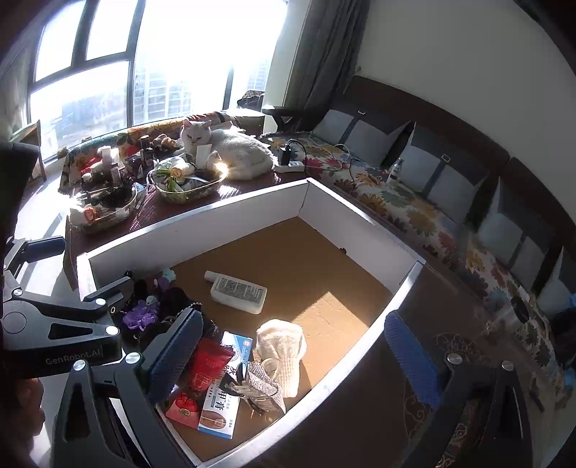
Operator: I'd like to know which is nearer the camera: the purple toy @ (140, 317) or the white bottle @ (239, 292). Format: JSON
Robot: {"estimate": "purple toy"}
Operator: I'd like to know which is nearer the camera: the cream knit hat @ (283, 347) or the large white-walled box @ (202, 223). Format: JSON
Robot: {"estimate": "cream knit hat"}
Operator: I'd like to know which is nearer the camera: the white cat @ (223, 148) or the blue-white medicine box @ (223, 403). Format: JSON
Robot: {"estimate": "blue-white medicine box"}
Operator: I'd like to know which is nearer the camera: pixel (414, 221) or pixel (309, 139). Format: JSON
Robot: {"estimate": "pixel (414, 221)"}
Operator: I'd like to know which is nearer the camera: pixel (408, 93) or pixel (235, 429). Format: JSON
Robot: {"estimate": "pixel (235, 429)"}
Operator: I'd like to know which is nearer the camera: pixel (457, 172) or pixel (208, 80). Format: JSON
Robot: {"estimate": "pixel (457, 172)"}
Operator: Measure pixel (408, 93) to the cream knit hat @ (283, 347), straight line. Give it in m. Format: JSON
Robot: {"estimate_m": 1.671}
